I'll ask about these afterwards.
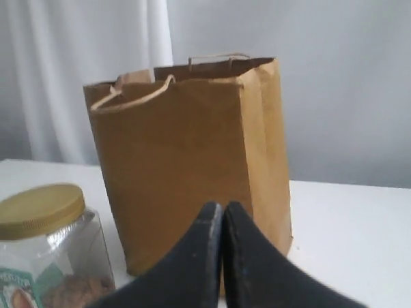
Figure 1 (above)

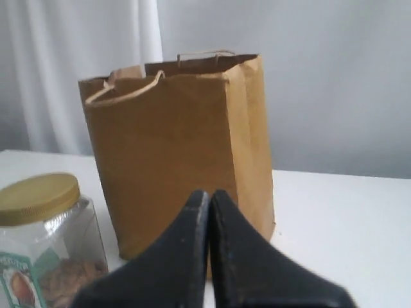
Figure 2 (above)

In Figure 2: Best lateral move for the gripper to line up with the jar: left.
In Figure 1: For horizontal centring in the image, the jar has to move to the right.
